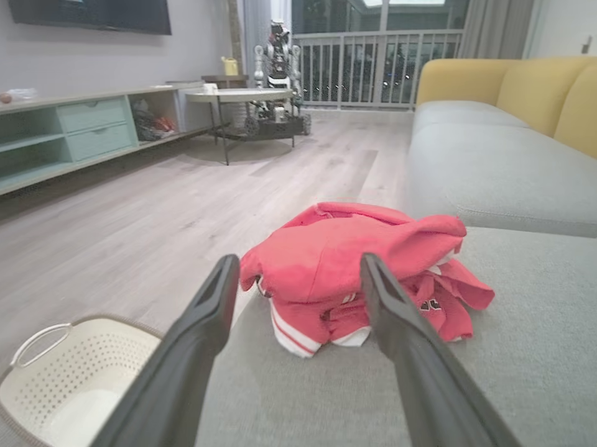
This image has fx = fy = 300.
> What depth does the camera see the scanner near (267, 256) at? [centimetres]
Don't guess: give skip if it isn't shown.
skip
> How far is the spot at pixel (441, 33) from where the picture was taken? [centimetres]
341 centimetres
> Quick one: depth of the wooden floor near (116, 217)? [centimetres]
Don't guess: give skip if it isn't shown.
143 centimetres
